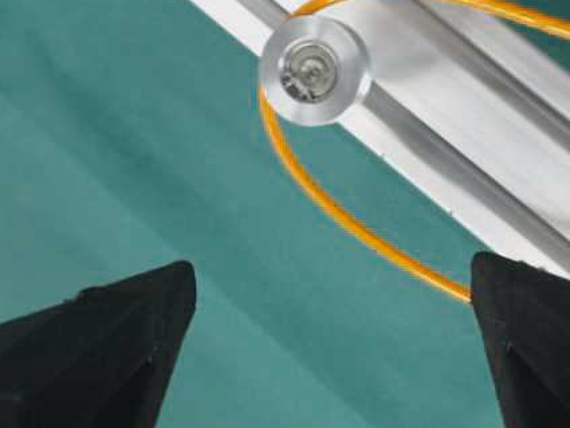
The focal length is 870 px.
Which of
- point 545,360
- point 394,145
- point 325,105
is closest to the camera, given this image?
point 545,360

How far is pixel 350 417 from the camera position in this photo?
1.114 feet

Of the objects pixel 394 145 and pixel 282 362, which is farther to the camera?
pixel 282 362

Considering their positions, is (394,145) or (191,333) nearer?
(394,145)

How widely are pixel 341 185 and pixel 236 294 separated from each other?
0.205 feet

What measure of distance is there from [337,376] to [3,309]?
0.152m

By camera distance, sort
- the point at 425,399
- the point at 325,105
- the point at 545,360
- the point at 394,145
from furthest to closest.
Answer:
the point at 425,399 → the point at 394,145 → the point at 325,105 → the point at 545,360

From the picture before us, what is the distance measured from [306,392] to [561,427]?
0.753 feet

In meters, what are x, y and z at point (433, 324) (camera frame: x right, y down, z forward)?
(0.056, 0.041, 0.322)

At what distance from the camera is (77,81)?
1.156 ft

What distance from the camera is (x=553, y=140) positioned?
0.273 m

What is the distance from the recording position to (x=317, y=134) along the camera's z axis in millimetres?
326

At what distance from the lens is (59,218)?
368 mm

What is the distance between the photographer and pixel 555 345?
10.3 centimetres

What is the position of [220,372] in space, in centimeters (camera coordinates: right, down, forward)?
(-2.6, 6.5, 35.6)

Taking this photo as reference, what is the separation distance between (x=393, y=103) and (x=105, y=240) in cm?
14.1

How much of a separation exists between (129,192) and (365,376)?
120 mm

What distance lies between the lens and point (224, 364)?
354 mm

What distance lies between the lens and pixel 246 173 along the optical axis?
1.107 feet

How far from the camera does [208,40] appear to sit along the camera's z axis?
332 millimetres

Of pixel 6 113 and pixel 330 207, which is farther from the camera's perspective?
pixel 6 113

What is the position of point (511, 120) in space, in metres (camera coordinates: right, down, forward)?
(0.072, -0.030, 0.276)

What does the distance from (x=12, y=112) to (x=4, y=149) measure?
1.7cm
